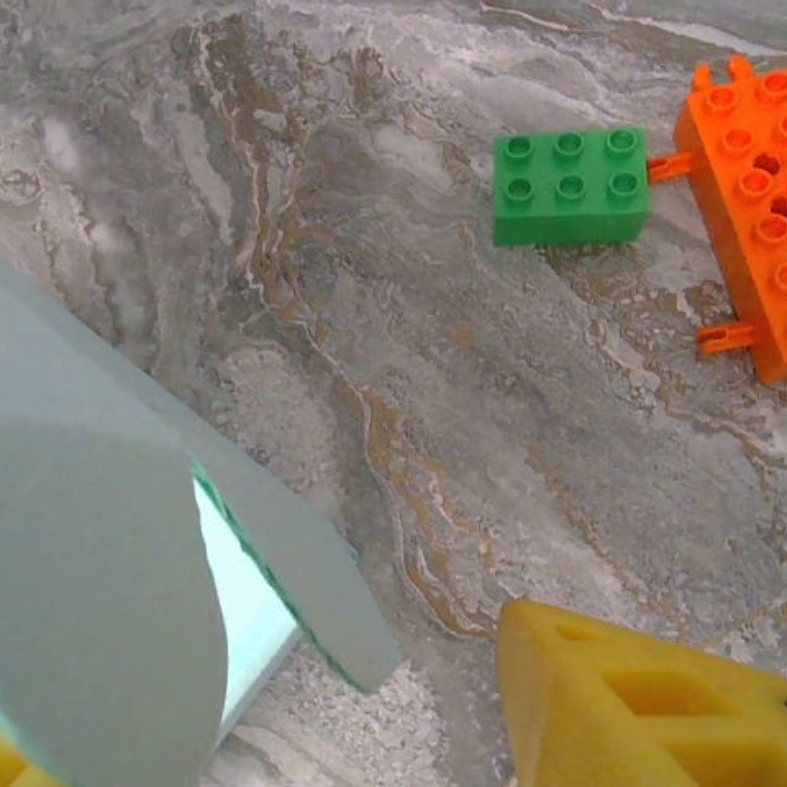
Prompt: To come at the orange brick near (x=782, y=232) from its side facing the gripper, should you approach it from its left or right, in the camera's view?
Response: left

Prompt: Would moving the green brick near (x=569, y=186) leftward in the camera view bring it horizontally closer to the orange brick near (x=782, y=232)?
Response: no

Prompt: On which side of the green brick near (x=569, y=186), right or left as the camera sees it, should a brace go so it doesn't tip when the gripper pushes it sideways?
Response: right

